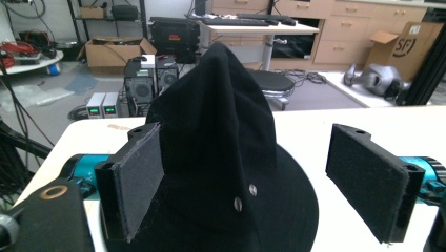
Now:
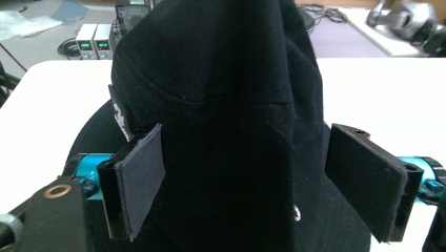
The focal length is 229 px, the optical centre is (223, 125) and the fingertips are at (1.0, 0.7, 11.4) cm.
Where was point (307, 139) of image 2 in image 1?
[263, 152]
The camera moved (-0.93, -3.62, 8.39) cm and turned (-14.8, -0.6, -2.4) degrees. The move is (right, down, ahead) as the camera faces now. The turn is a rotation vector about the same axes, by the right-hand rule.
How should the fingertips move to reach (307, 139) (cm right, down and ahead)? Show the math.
In image 1: (263, 152)
Lens distortion: small
Corrected for the turn = (263, 152) rotated by (14.8, 0.6, 2.4) degrees = (266, 94)
Shift in y = 94 - 139 = -45 px
Pixels from centre = 94 - 125 = -31 px
Depth = (focal length * move down - pixels from centre * move ahead) / shift = (229 * (-3.62) - (-31) * 8.39) / (-45) = (-828.98 - (-260.09)) / (-45) = -568.89 / (-45) = 12.6 cm
Right of the camera = (x - centre x) * depth / focal length = (307 - 223) * 12.6 / 229 = 4.6 cm
Down from the camera = (y - centre y) * depth / focal length = (139 - 125) * 12.6 / 229 = 0.8 cm
From the fingertips = (right, down, depth) - fingertips = (4.6, 0.8, 12.6) - (1.0, 0.7, 11.4) = (3.6, 0.1, 1.2) cm
Is that point where the fingertips would close? maybe
